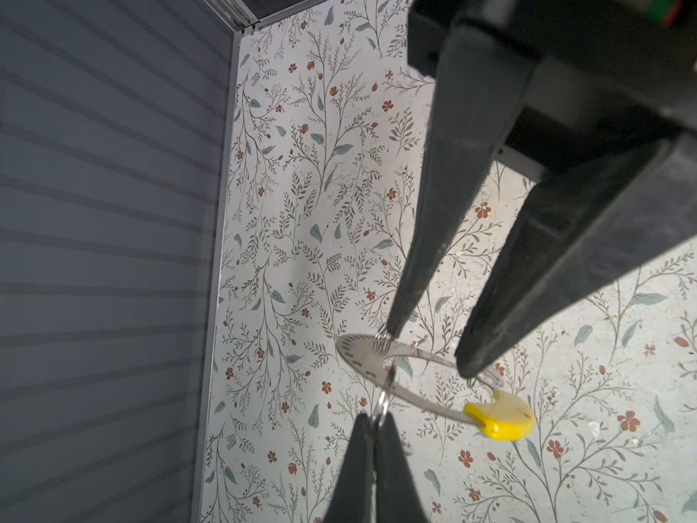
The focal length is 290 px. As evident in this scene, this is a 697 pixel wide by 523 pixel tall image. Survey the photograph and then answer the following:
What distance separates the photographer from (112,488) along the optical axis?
456 millimetres

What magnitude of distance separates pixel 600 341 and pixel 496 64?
0.346 metres

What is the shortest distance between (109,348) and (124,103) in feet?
1.119

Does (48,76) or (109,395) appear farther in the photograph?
(109,395)

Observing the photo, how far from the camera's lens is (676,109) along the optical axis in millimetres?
52

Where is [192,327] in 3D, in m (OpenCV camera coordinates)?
(-0.284, 0.114, 0.567)

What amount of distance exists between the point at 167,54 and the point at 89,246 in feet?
1.078

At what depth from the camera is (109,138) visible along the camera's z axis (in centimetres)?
45.8

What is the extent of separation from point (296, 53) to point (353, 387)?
53.6 cm

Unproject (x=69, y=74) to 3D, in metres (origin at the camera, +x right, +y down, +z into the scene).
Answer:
(-0.365, -0.231, 0.420)

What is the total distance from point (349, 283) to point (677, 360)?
36.6 centimetres

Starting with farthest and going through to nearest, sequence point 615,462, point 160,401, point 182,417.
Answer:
1. point 182,417
2. point 160,401
3. point 615,462

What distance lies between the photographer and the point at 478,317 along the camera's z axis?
10.0cm

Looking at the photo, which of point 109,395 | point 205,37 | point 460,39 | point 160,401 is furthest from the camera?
point 205,37

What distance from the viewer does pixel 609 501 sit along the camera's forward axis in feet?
0.882

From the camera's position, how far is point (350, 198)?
449mm

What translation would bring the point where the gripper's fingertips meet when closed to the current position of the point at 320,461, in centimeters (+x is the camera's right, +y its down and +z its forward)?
(-4.5, 21.7, 33.0)

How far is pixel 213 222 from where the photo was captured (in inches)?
23.85

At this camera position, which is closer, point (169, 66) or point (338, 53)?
point (338, 53)

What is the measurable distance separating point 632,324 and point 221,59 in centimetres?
78.7

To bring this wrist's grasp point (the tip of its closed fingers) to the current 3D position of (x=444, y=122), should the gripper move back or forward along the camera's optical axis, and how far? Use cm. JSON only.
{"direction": "back", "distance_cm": 2.7}

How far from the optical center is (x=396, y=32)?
0.443 metres

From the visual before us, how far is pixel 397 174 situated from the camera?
1.366 feet

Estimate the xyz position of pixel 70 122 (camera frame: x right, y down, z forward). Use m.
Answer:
(-0.364, -0.172, 0.420)

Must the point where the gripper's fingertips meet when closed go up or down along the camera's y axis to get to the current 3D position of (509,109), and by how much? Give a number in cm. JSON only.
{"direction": "up", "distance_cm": 8.2}

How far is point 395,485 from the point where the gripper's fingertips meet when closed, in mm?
30

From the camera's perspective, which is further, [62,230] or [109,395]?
[109,395]
